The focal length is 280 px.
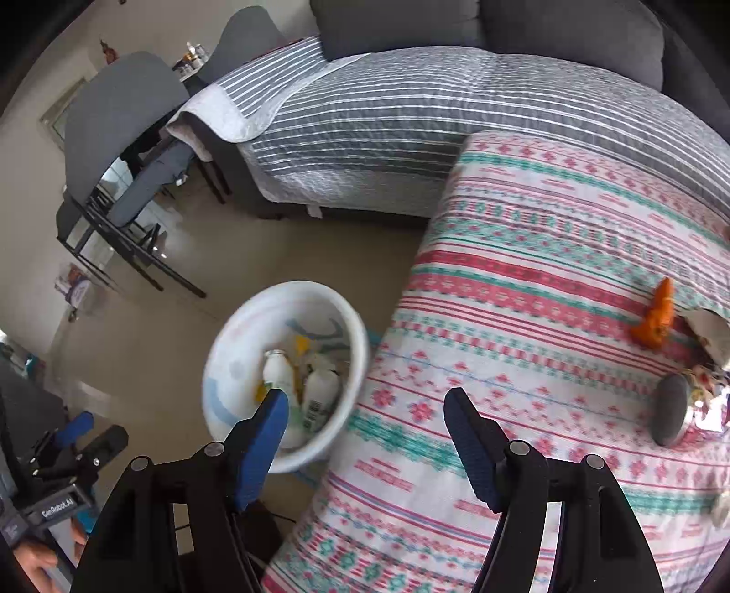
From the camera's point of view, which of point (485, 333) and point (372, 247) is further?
point (372, 247)

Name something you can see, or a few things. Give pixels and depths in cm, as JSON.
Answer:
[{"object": "patterned tablecloth", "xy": [548, 283], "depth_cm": 18.4}, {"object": "green label", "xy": [278, 372], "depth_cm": 31.3}]

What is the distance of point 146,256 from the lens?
0.640m

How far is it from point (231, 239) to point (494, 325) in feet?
3.308

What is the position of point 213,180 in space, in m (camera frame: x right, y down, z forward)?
(-0.698, -0.639, 1.027)

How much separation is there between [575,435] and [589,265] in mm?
139

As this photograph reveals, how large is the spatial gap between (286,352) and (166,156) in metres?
0.722

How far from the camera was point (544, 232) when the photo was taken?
204 millimetres

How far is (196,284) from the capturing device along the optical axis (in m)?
0.878

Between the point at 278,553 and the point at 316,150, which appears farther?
the point at 316,150

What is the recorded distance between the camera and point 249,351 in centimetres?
31.3

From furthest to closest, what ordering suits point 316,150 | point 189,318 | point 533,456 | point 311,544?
point 189,318 > point 316,150 > point 311,544 > point 533,456

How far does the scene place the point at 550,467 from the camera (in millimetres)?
65

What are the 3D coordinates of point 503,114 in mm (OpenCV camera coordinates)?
(191, -289, 281)

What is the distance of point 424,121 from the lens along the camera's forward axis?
13.59 inches

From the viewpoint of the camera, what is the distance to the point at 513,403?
0.156 meters

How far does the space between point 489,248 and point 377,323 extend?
1.276 ft

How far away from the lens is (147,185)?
0.541m
